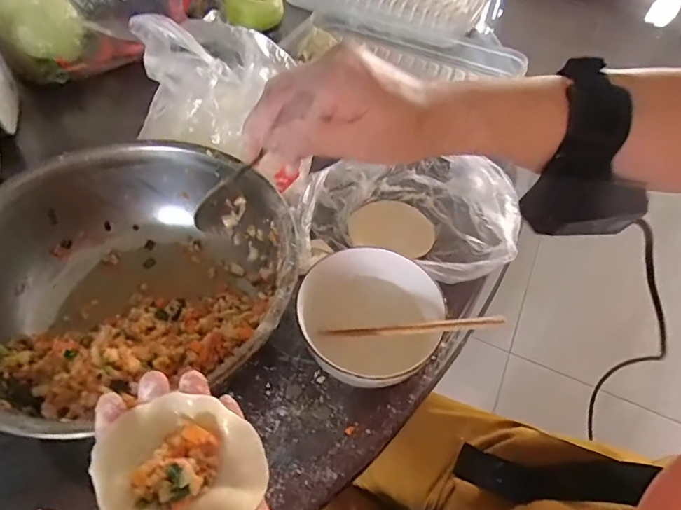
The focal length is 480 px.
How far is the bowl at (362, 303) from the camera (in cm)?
37.6
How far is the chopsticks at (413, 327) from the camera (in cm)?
34.9
